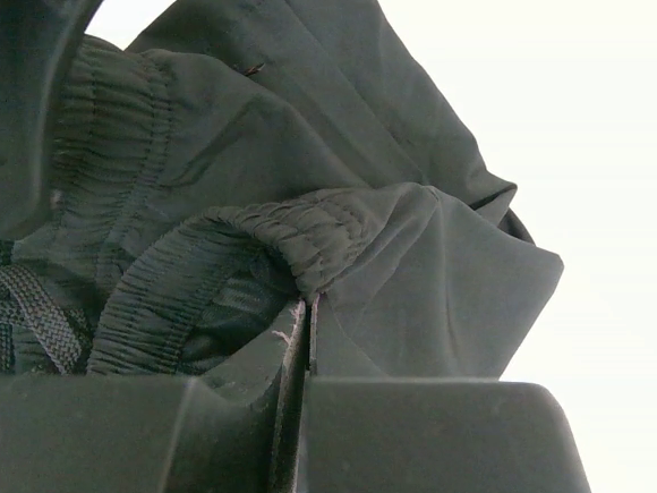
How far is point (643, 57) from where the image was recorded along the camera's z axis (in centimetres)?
30.2

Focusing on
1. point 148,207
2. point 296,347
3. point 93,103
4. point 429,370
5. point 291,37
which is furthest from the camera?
point 429,370

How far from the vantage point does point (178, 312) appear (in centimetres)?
15.6

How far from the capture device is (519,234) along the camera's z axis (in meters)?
0.29

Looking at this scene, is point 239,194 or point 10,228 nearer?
point 10,228

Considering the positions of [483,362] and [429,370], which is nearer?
[429,370]

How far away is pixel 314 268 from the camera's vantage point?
0.14m

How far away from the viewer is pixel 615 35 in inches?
11.31

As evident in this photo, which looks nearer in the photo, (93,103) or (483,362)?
(93,103)

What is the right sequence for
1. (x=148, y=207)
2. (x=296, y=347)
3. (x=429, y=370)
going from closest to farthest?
(x=296, y=347) < (x=148, y=207) < (x=429, y=370)

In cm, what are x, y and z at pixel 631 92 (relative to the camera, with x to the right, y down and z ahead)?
(21.2, -10.8, 30.7)

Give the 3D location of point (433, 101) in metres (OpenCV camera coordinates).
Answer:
(0.055, -0.076, 0.233)

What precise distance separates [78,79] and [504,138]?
0.763 feet

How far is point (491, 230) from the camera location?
0.24 m

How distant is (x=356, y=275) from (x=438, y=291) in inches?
2.45

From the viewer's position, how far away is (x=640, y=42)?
29.7 centimetres

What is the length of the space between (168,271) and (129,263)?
25mm

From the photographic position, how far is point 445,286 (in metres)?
0.23

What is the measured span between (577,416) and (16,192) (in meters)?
0.43

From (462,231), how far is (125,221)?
0.528 feet

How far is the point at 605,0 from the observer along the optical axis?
0.906 feet

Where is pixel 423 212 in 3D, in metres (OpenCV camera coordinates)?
(0.040, -0.015, 0.191)

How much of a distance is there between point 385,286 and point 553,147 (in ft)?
0.56
